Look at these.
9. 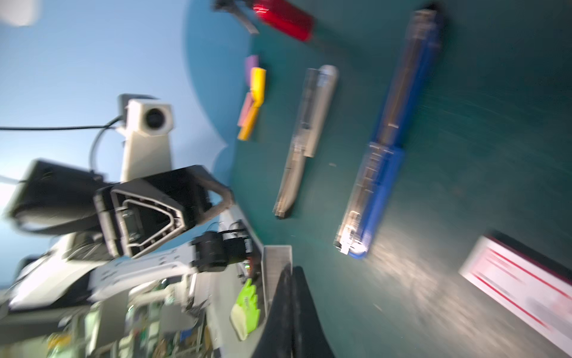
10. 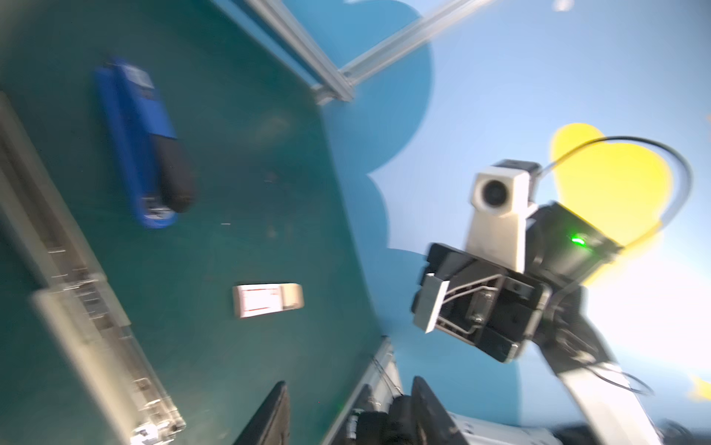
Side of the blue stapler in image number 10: left.
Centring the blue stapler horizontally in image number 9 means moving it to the left.
